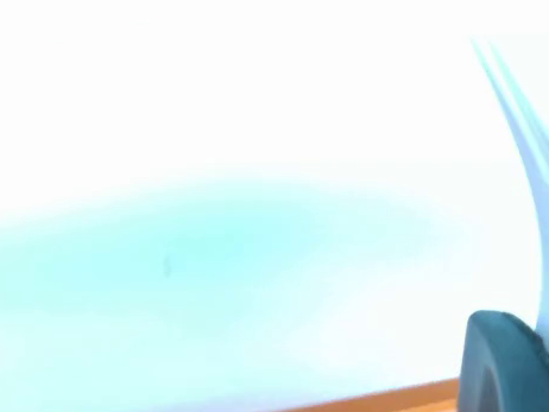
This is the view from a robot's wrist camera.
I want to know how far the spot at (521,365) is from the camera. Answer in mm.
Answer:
About 94 mm from the camera.
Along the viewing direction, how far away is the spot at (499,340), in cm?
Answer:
The depth is 10.1 cm.
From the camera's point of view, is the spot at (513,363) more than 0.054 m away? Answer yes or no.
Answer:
Yes
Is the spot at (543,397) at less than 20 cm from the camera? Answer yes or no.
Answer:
Yes
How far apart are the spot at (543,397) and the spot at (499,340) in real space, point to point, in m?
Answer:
About 0.015 m, straight-line.
